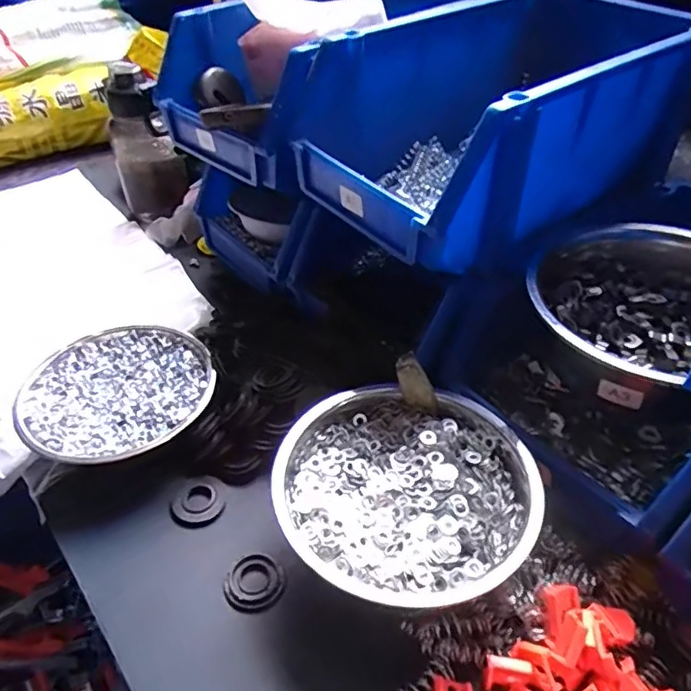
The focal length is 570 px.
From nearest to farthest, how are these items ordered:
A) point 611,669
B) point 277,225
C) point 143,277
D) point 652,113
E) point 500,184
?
point 611,669 → point 500,184 → point 652,113 → point 277,225 → point 143,277

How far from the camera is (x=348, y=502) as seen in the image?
41.0cm

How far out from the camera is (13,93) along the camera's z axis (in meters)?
1.059

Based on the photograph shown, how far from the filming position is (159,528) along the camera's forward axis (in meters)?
0.464

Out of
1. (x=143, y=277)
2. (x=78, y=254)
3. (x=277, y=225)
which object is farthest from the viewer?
(x=78, y=254)

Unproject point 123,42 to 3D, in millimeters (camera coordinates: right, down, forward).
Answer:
(-498, -682, 1278)

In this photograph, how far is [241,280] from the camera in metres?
0.678

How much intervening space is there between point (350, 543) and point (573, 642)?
15.1cm

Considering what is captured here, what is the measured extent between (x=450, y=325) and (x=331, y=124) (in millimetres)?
227

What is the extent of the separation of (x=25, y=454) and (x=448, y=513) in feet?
1.281

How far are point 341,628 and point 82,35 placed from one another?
1.264 meters

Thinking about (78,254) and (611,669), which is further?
(78,254)

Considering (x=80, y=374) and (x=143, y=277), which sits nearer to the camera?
(x=80, y=374)

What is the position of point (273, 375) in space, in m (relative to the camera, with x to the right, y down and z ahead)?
(-0.066, 0.027, 0.523)

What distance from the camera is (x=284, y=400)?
50.6 centimetres

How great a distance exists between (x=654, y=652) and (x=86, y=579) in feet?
1.315

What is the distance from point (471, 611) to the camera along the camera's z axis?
393mm

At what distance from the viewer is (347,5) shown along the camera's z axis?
0.575 metres

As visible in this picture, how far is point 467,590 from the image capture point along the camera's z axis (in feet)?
1.138

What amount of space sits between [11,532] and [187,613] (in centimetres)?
67.0

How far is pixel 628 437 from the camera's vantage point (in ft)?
1.568

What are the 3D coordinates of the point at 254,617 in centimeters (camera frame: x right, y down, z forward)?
(-6.6, 19.8, 41.3)

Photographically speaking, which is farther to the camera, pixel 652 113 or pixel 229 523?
pixel 652 113
